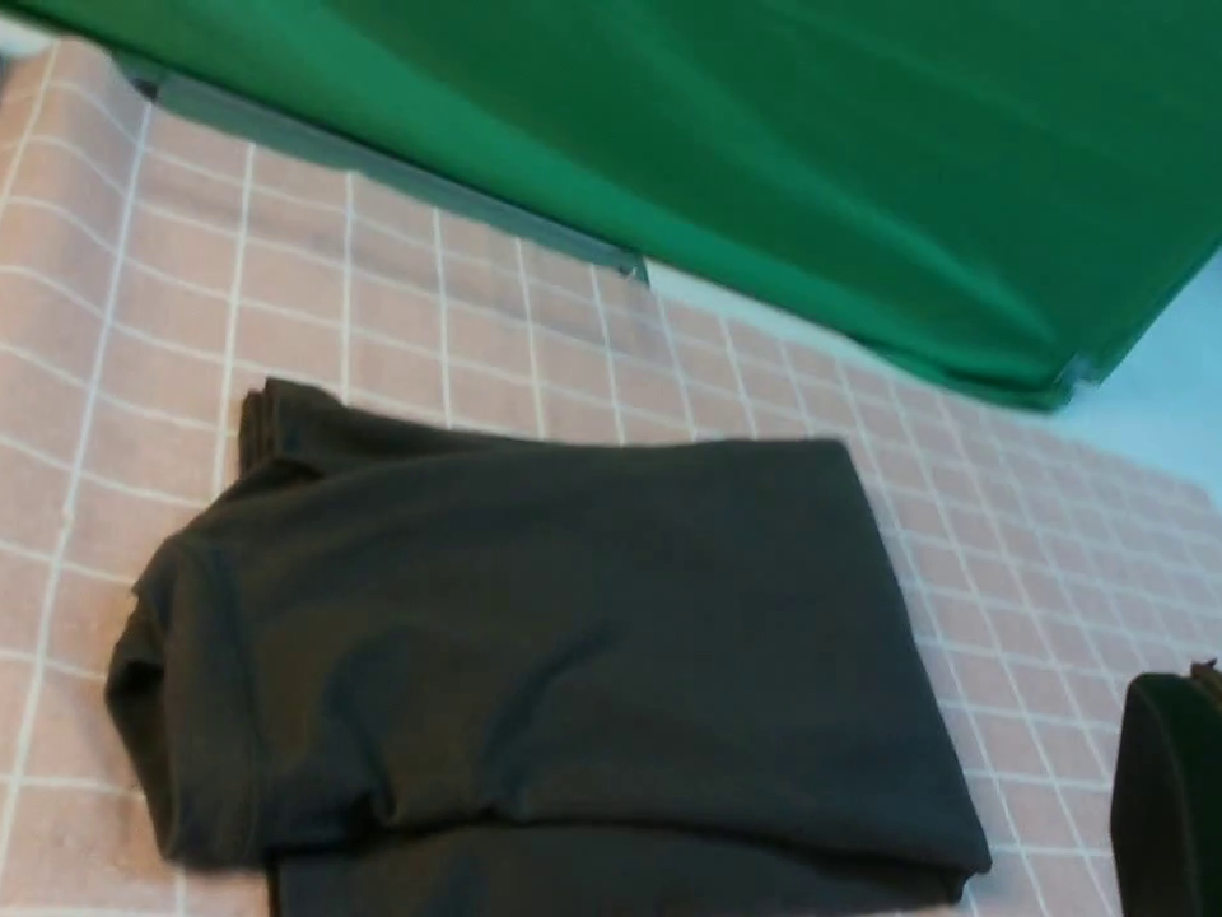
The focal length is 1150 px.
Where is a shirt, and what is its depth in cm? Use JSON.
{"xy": [535, 637], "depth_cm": 45.5}
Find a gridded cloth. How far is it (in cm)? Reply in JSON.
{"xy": [470, 344], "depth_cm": 56.8}
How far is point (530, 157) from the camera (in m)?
0.653
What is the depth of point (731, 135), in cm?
67.6
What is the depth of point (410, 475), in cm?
46.5
